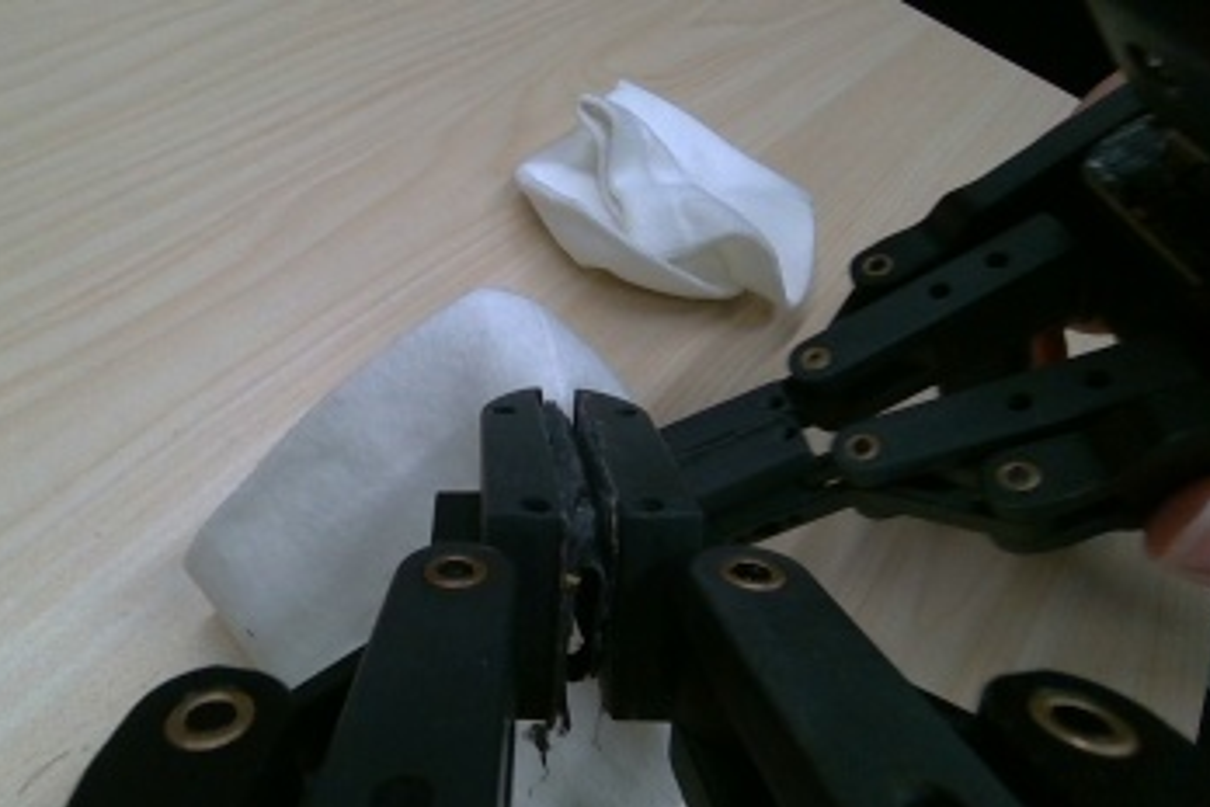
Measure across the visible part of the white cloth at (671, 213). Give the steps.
True span ≈ 9.2 cm
Edge pixels: (559, 140), (800, 298)
Apparent span = sqrt((800 - 559)^2 + (298 - 140)^2) = 288 px
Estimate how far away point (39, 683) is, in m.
0.14
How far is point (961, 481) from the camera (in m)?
0.13
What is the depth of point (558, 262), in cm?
23.3
